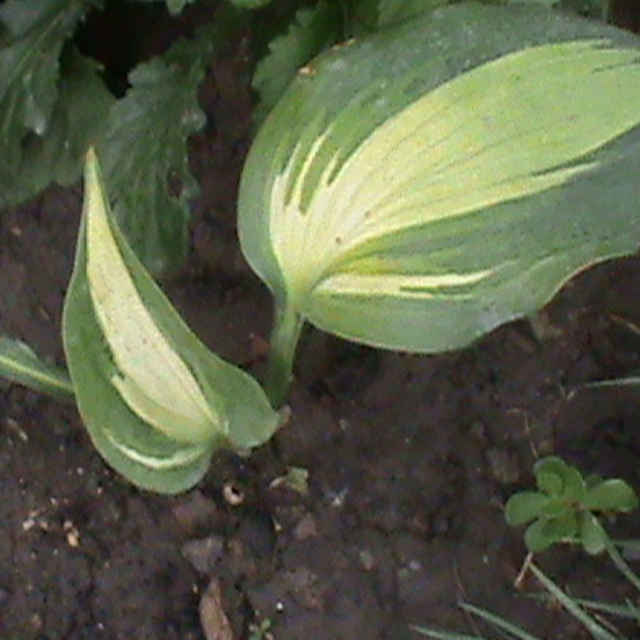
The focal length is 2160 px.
Estimate the camera's range to the clump of leaves at [568, 506].

709 millimeters

Quick one: the spot at pixel [36, 36] nearer the lens than the small variegated leaf at [149, 366]?

no

What's the camera depth reading for the spot at pixel [551, 363]?

743 millimeters

depth from camera for the spot at pixel [142, 40]

750 millimeters

Tell me the distance from the viewpoint to the spot at pixel [31, 498].

738 millimeters

